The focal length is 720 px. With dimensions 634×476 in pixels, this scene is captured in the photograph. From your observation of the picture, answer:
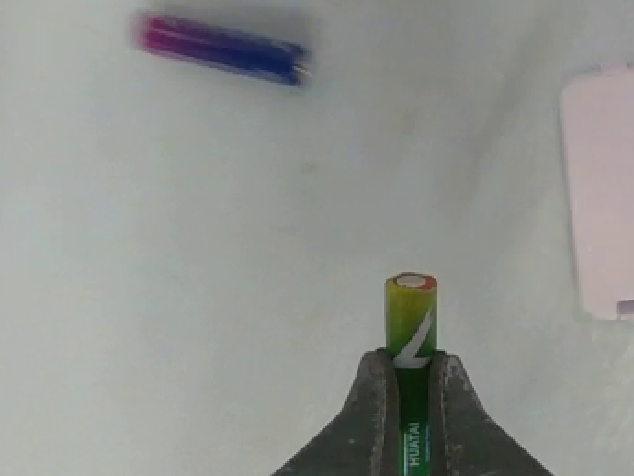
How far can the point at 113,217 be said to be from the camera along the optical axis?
0.700 ft

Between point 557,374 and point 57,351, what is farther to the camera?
point 57,351

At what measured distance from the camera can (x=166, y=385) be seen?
219 mm

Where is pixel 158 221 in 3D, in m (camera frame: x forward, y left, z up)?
(0.210, 0.043, 0.004)

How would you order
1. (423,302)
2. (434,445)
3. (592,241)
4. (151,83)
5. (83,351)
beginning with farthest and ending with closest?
(83,351) → (151,83) → (592,241) → (423,302) → (434,445)

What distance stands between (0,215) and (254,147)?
8.0 centimetres

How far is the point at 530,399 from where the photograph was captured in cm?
19.1

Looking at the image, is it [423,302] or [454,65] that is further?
[454,65]

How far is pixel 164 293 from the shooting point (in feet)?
0.700

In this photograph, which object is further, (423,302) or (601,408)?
(601,408)

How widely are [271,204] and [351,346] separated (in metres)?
0.045

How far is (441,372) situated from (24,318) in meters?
0.147

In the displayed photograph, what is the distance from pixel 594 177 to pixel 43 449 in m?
0.185

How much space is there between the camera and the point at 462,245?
189 millimetres

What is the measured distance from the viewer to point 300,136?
0.640 ft

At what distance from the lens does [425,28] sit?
0.182 metres

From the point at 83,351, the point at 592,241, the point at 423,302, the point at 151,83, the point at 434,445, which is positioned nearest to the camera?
the point at 434,445

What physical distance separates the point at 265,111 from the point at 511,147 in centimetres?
6.5

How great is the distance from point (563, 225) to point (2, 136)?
15.7 cm

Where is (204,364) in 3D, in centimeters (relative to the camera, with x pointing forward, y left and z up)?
(21.4, 3.2, -3.7)

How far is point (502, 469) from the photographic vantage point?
3.24 inches

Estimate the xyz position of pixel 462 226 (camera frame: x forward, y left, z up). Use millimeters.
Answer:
(188, -38, 3)

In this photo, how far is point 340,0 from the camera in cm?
18.7
